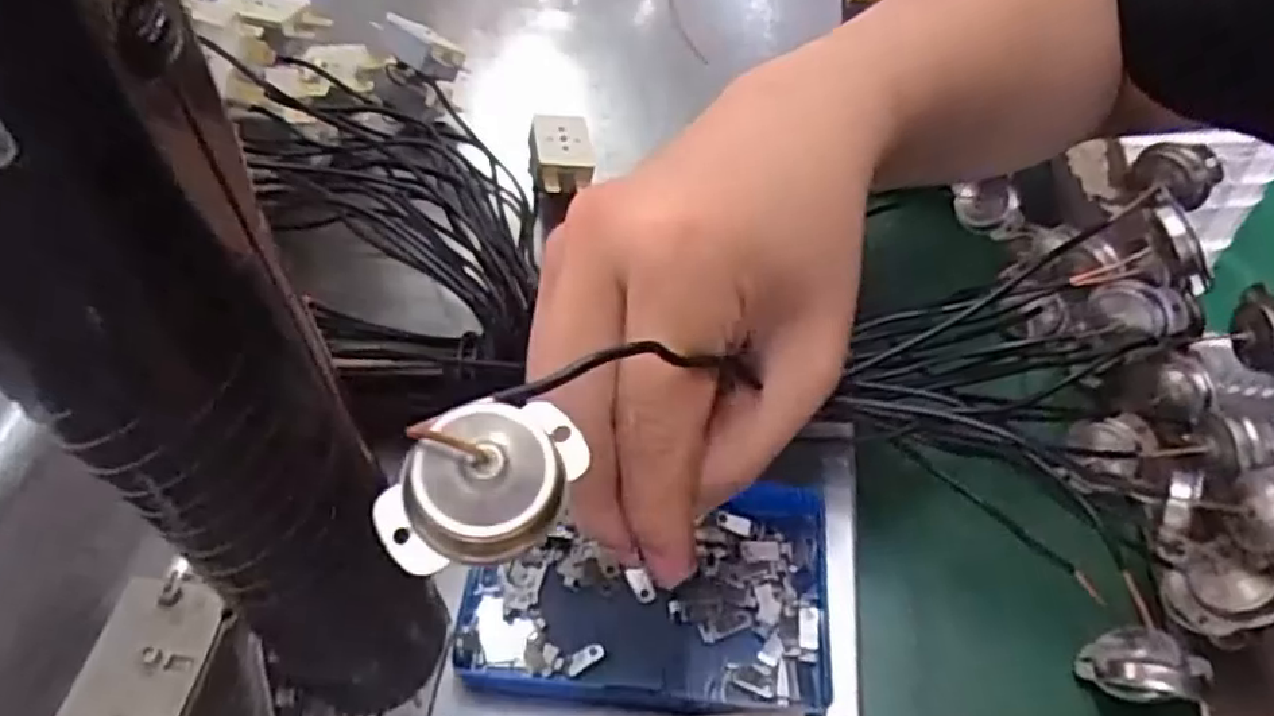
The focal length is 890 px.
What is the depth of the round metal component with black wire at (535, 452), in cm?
14.3
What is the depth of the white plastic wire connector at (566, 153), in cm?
41.7
